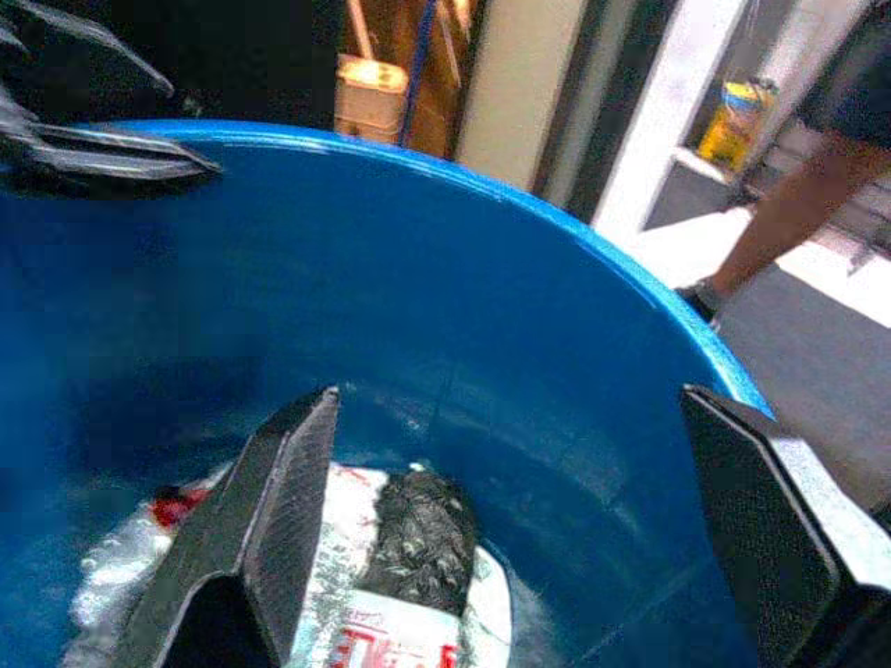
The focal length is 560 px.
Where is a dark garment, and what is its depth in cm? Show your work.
Location: (416, 542)
Edges: (408, 601), (440, 476)
Size in the image = √((440 − 408)² + (601 − 476)²) = 129 px
Physical size ≈ 7.4 cm
Depth = focal length × physical size / size in the image = 560 × 7.4 / 129 = 32.1 cm
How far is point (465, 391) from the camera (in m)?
0.319
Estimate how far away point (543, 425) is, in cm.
29.2
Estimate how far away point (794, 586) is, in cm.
7.2
